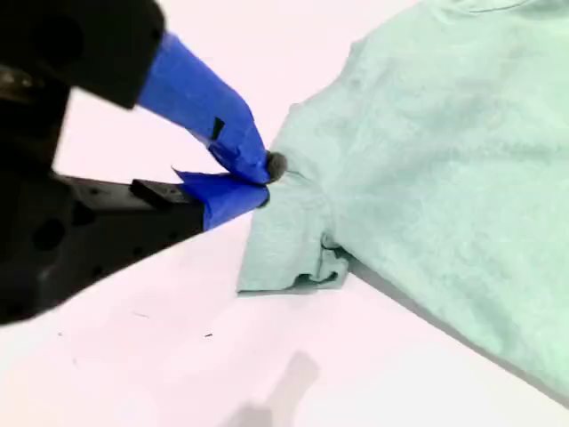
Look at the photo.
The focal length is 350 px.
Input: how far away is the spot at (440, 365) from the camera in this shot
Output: 13.2 cm
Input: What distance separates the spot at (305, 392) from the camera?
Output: 15.4 cm
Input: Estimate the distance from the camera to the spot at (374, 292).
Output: 15.8 cm
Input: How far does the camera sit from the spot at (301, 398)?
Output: 15.4 cm
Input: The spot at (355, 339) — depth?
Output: 15.3 cm
